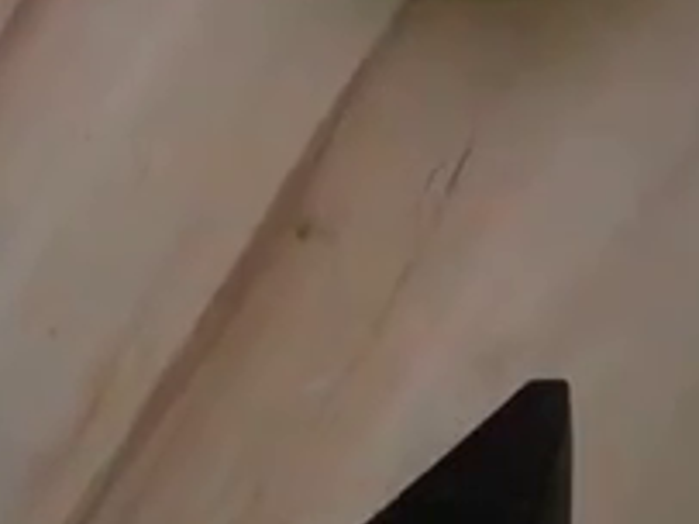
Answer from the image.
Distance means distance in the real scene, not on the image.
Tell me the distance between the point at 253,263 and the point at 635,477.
Approximately 9.4 centimetres.
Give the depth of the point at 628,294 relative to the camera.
Approximately 22.6 centimetres.
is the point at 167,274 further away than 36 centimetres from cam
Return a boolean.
False
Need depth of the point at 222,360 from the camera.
Approximately 25.2 centimetres.
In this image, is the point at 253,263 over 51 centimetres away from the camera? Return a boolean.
False
